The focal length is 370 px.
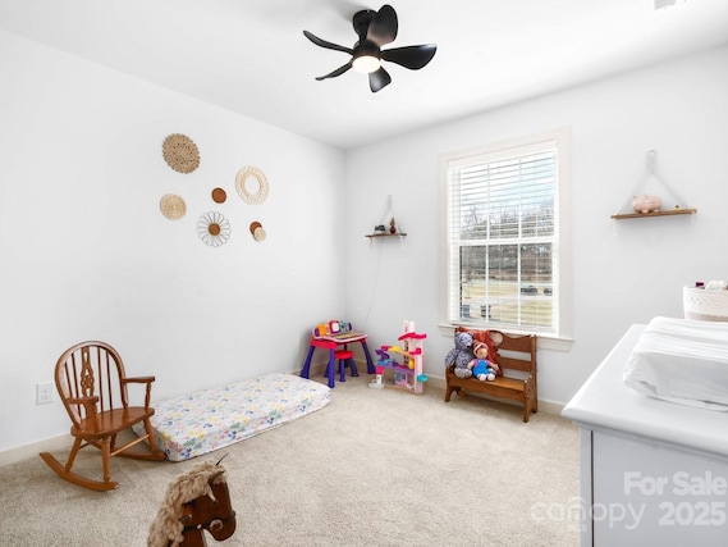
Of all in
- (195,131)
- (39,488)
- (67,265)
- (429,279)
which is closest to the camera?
(39,488)

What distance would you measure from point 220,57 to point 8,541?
288 centimetres

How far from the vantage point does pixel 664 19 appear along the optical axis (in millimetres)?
2217

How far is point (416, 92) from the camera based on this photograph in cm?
304

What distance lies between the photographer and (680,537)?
56 cm

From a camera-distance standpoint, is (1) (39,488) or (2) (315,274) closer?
(1) (39,488)

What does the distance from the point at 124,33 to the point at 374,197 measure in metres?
2.65

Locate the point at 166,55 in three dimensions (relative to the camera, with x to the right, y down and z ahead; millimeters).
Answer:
(-1343, -1480, 2455)

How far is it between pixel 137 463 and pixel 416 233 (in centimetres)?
302

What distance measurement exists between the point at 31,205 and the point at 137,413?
148cm

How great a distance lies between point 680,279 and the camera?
2614 millimetres

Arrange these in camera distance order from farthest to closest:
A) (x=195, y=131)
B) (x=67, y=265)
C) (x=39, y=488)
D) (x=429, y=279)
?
(x=429, y=279), (x=195, y=131), (x=67, y=265), (x=39, y=488)

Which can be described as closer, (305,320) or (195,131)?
(195,131)

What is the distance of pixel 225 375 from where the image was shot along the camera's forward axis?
330cm

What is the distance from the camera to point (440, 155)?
12.2 feet

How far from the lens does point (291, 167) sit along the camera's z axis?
3.91 m

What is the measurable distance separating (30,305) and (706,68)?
4.63m

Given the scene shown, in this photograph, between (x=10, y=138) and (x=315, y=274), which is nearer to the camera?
(x=10, y=138)

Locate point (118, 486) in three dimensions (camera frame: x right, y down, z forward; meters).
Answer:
(-1.35, 1.16, 1.96)

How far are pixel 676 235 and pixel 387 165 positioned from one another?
2.58m

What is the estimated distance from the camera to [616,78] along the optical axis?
2.83 meters

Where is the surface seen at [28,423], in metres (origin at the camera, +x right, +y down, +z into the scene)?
(-2.13, 0.95, 2.25)

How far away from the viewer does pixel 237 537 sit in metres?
1.62
